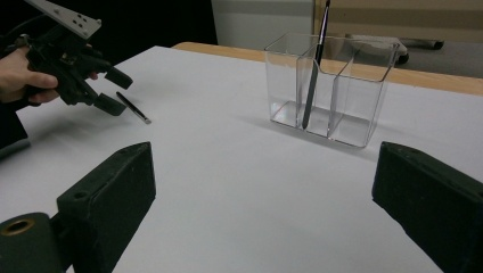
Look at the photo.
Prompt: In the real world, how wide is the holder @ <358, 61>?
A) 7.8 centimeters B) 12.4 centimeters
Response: B

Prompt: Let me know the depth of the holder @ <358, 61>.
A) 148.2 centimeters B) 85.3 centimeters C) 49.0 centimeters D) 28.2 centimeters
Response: D

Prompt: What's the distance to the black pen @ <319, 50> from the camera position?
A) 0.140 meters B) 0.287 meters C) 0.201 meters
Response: B

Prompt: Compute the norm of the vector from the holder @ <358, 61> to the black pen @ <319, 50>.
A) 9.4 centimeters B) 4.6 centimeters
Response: B

